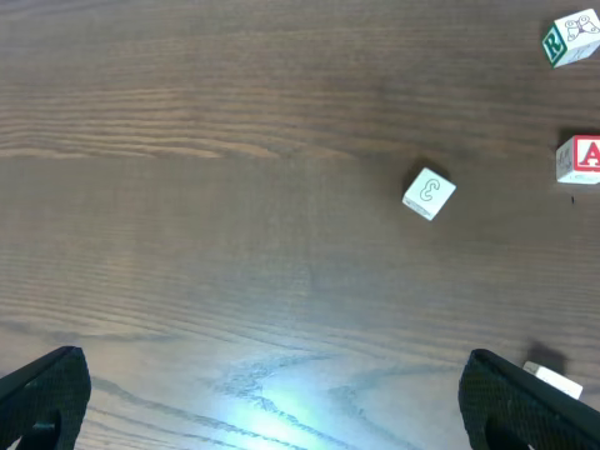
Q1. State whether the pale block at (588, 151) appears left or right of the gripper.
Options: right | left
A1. right

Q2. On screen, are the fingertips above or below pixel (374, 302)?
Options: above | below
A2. below

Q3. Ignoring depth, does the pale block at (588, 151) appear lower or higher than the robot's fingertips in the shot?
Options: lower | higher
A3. higher

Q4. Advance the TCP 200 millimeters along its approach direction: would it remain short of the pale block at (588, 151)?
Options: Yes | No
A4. Yes

